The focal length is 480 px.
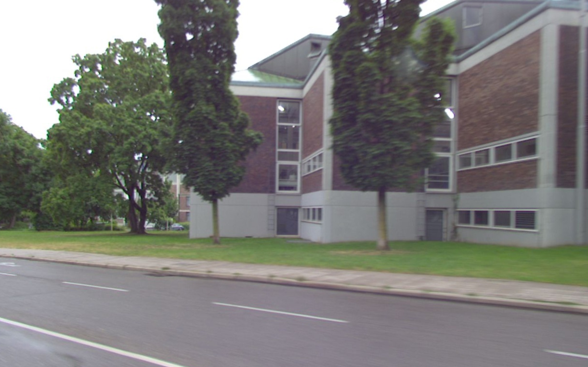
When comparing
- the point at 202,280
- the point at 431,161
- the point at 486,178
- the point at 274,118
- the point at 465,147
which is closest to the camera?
the point at 202,280

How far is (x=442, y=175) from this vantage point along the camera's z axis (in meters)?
27.4

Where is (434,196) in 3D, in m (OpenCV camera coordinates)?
(7.33, 0.69, 25.09)

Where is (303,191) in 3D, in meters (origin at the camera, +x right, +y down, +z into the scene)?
(0.62, 0.49, 30.60)

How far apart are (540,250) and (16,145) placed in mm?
52766

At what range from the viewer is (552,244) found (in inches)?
717

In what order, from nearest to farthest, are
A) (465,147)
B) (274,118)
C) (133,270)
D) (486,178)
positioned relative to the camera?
(133,270) → (486,178) → (465,147) → (274,118)

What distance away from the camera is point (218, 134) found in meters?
22.9

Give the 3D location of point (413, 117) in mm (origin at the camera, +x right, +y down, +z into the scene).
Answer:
(4072, -2171, 16531)

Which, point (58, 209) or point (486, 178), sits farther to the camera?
point (58, 209)

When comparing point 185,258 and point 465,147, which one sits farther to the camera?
point 465,147

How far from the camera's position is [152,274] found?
15.5m

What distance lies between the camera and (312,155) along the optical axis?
1092 inches

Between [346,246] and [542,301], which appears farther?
[346,246]

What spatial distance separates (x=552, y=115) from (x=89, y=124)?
29618 millimetres

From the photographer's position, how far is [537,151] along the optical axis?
72.9 ft

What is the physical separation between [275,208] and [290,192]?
1.50m

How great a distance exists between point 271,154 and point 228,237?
5901mm

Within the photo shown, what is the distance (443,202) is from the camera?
2519 centimetres

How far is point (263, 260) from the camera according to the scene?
17.1m

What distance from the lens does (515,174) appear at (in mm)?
20326

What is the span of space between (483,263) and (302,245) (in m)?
12.6

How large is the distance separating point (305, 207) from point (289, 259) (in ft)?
41.3
